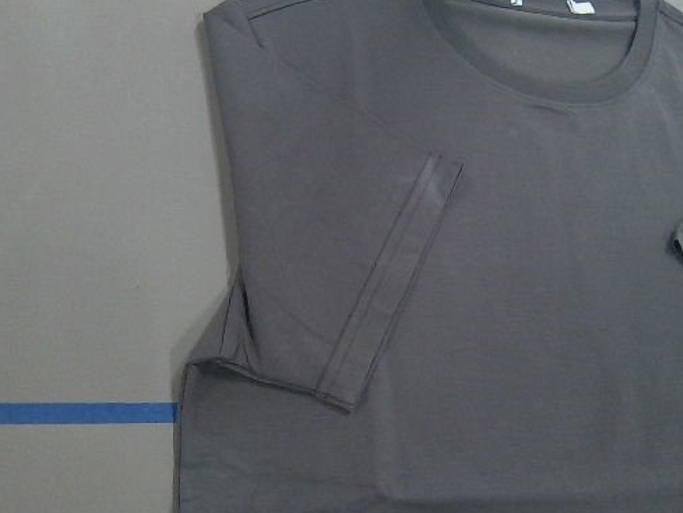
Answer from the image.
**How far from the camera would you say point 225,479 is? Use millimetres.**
Its depth is about 310 mm.

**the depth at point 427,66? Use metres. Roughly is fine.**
0.43 m from the camera.

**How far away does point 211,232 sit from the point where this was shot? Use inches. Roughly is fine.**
Looks like 14 in.

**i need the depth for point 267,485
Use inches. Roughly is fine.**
That's 12 in.

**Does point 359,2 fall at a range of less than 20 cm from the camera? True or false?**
False.

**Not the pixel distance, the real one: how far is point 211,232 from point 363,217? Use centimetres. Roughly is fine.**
About 9 cm.

